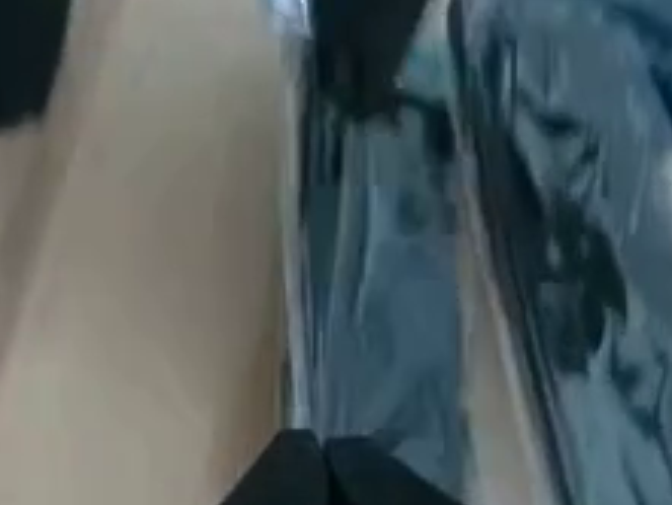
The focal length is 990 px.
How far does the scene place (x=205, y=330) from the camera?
152 mm

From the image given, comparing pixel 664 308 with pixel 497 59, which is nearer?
pixel 664 308

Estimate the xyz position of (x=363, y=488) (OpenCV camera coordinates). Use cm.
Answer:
(0.2, 2.1, 8.9)

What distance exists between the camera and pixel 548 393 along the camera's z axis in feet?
0.471

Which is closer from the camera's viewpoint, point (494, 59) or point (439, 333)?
point (439, 333)

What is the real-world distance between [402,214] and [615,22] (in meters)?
0.059

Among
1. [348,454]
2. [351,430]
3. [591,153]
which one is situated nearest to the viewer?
[348,454]

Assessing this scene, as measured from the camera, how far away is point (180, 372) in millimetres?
147

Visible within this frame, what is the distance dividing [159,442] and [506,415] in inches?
1.97

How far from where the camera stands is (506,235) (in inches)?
6.19

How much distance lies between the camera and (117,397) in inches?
5.66

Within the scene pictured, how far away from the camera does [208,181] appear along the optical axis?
0.561 ft

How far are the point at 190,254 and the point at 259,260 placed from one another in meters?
0.011

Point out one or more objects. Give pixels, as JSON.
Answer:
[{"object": "clear-wrapped dark packet", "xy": [372, 266]}]

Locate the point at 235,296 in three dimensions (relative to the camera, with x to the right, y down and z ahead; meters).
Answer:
(-0.016, 0.007, 0.156)

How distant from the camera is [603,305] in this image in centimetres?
15.0

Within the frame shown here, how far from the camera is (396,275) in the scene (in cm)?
15.2

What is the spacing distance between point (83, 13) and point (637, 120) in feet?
0.347
